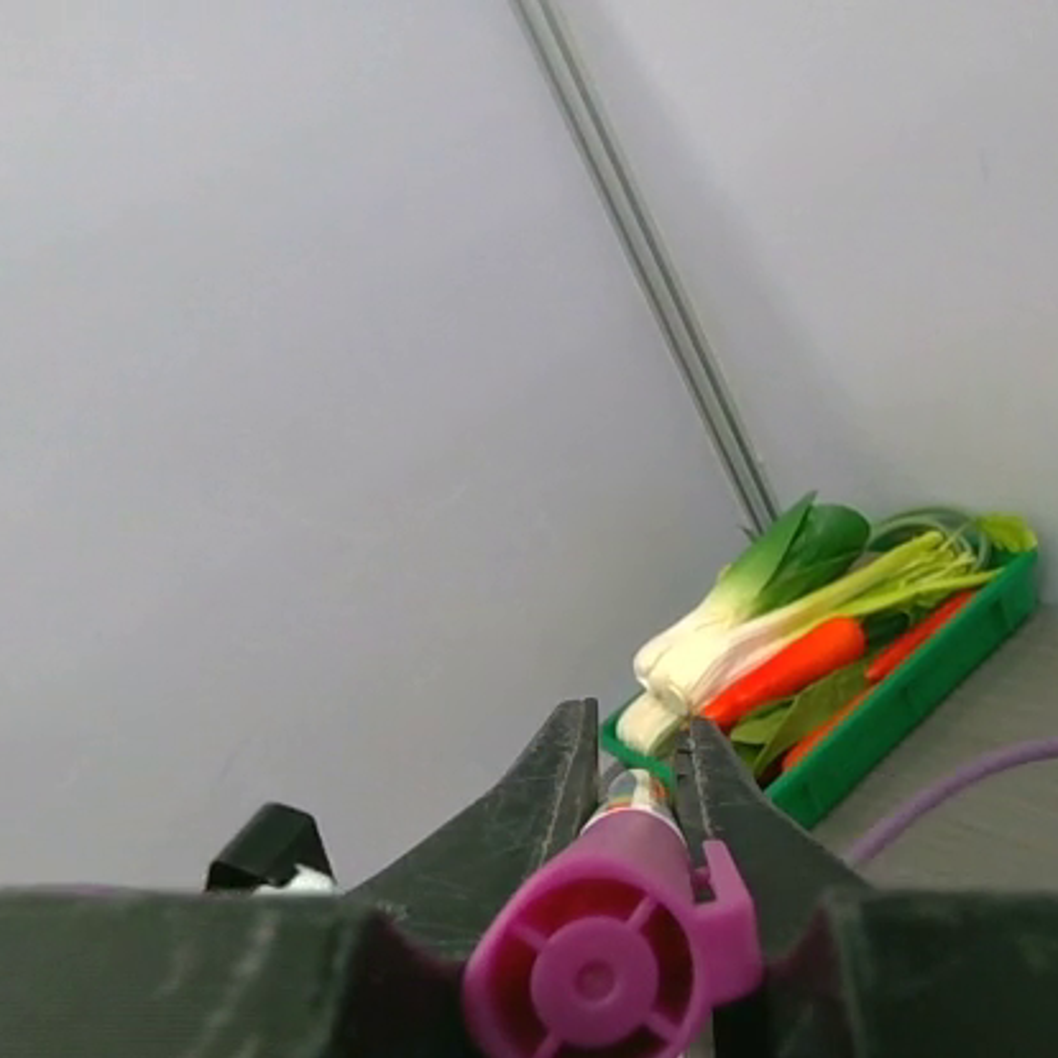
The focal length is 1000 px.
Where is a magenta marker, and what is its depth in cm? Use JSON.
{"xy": [601, 969], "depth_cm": 6.2}
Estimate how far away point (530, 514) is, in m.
0.984
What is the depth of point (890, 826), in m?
0.745
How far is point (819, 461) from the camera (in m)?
1.040
